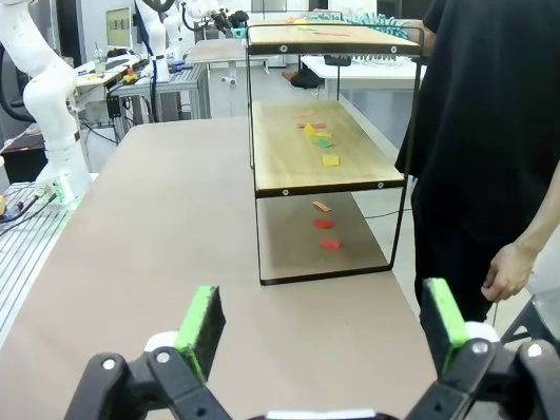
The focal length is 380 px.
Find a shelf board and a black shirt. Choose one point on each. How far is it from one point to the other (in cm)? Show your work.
Shelf board: pixel (288, 156), depth ≈ 57.4 cm
Black shirt: pixel (527, 16), depth ≈ 43.8 cm
Offset in the image plane ≈ 38.9 cm
Depth offset = 57.4 - 43.8 = 13.6 cm
Total distance = √(offset in the image plane² + depth offset²) = √(38.9² + 13.6²) = 41.2 cm
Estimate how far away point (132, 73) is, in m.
2.536
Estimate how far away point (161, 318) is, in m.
0.489
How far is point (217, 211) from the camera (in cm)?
73.9
